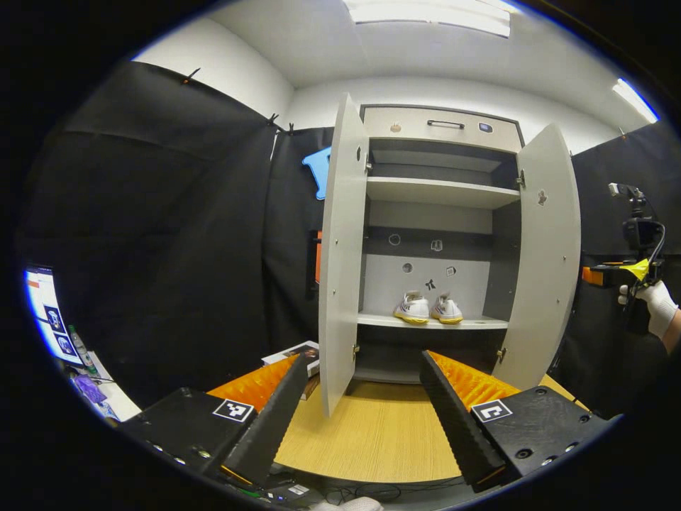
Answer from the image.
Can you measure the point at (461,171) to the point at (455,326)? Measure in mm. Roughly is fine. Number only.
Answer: 619
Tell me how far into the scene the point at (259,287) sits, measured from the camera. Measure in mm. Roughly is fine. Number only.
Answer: 1027
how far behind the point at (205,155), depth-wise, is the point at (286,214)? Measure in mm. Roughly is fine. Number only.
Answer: 354
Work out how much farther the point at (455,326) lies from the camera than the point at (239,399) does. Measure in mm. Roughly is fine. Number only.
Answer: 435
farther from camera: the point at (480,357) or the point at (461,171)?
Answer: point at (461,171)
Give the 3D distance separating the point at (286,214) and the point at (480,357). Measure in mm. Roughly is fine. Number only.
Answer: 1067
